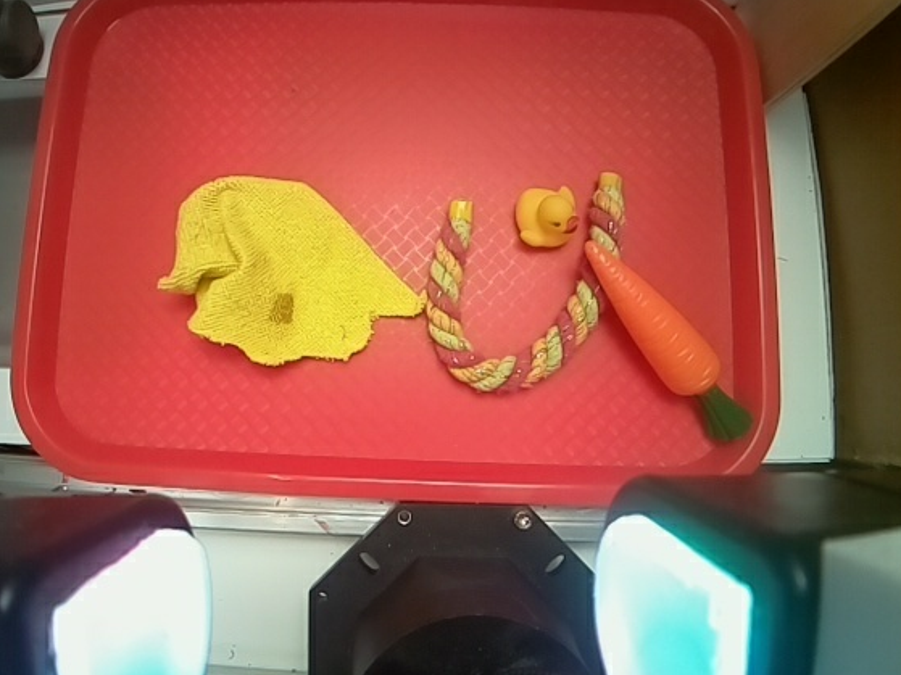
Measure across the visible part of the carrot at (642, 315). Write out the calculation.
Actual size ≈ 12.7 cm
Endpoints: (585, 252), (746, 430)
Apparent size = √((746 − 585)² + (430 − 252)²) = 240 px
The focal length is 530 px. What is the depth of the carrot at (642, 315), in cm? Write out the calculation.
Depth = focal length × actual size ÷ apparent size = 530 × 12.7 ÷ 240 = 28.0 cm
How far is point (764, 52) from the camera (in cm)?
28.6
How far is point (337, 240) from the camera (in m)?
0.300
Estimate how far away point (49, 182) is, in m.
0.301
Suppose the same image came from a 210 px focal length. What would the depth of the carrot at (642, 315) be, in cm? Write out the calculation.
Depth = focal length × actual size ÷ apparent size = 210 × 12.7 ÷ 240 = 11.1 cm
